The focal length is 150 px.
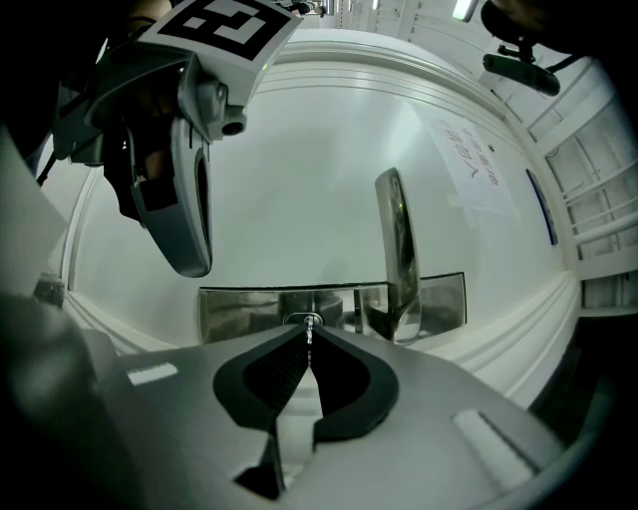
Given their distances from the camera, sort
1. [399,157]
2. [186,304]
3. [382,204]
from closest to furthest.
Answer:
[382,204] → [186,304] → [399,157]

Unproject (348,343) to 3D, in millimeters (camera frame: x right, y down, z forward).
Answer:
(20, 57, 84)

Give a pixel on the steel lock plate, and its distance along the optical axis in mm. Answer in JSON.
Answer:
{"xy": [239, 309], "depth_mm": 148}

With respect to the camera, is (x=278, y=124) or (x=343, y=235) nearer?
(x=343, y=235)

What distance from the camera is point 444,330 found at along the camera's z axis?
0.140 meters

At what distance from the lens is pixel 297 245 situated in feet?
0.556

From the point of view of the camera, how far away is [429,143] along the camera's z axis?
0.202m

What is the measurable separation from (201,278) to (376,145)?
31.4 cm

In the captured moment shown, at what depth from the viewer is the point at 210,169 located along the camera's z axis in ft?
0.638

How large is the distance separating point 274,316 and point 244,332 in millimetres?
40

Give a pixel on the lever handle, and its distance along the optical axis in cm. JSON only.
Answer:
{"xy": [396, 249], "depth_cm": 9.4}

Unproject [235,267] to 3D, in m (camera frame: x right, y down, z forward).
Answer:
(-0.096, 0.018, 0.166)

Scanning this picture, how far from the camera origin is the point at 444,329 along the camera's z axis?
0.141m

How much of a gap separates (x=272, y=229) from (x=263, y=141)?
0.513ft

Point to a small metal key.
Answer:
[309,326]

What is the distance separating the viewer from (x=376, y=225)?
17.3cm

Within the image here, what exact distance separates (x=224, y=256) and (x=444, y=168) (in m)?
0.363

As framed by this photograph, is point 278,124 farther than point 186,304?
Yes

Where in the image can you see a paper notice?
(473, 164)

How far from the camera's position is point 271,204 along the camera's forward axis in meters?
0.180

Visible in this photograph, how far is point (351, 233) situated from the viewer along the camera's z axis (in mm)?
171
